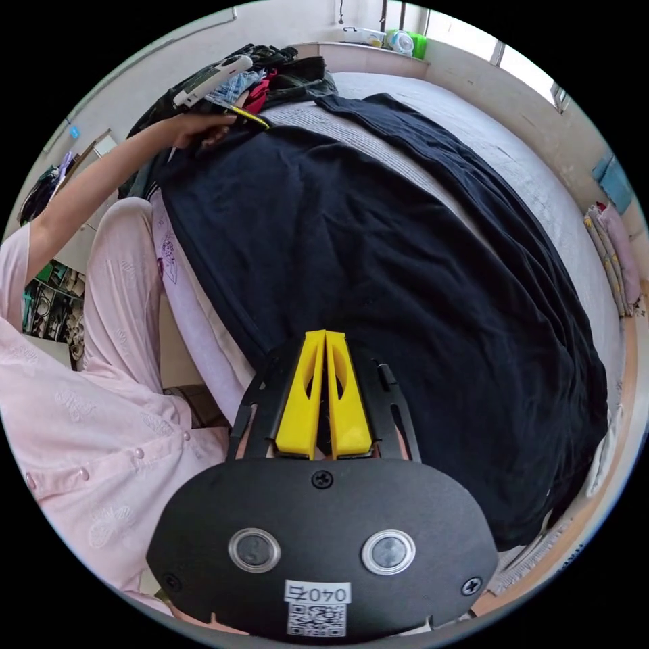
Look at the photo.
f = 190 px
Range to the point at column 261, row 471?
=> 0.045 meters
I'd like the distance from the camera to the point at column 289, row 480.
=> 0.044 meters
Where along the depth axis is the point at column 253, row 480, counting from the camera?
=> 0.043 meters
